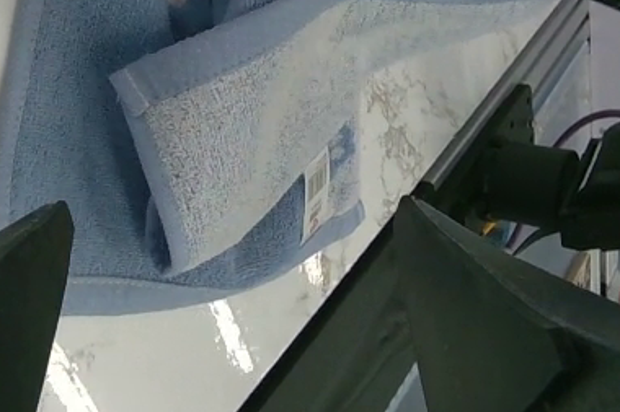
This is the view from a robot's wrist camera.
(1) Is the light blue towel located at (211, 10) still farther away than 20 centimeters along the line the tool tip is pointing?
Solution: nope
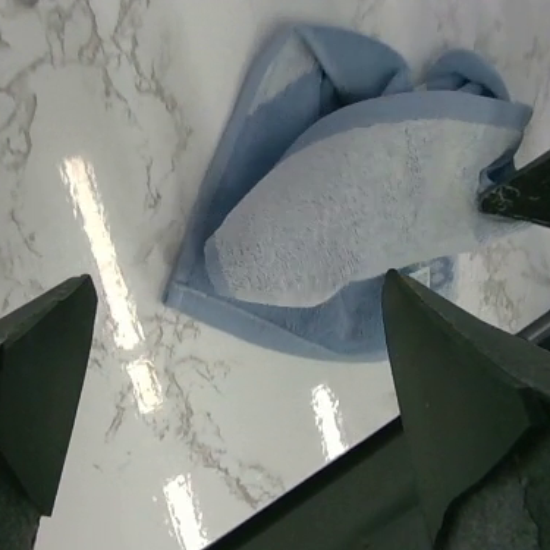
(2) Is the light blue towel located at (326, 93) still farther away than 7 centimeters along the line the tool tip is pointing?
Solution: yep
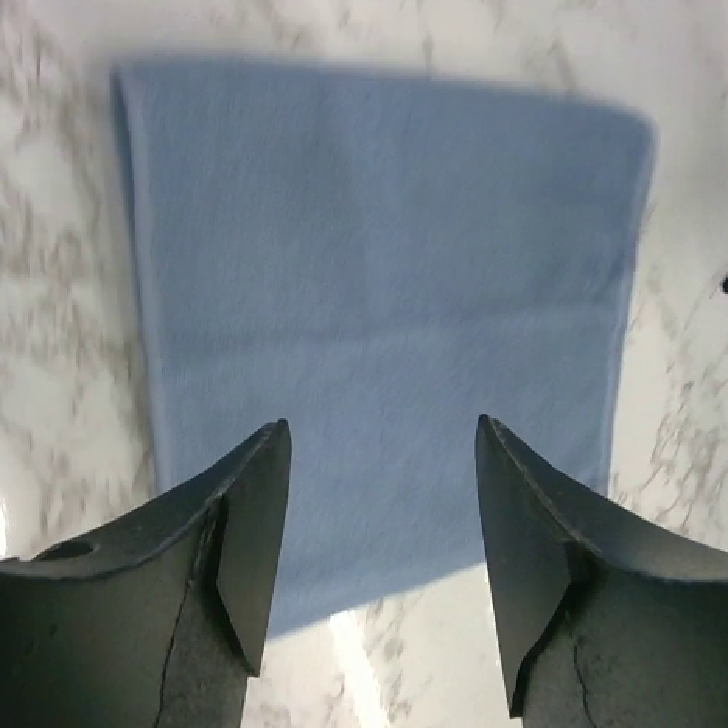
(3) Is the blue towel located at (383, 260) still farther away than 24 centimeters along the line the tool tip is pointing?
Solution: nope
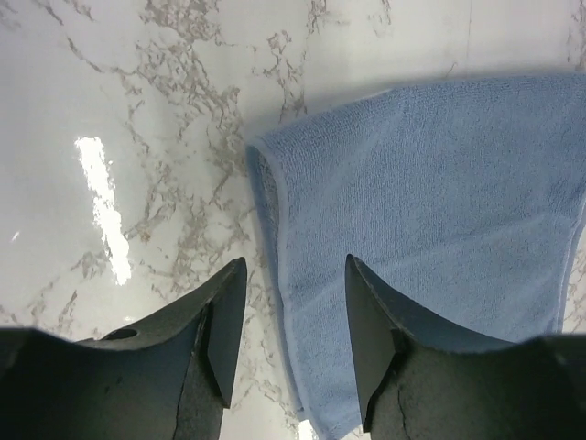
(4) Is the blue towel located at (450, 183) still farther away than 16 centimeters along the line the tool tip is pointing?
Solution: nope
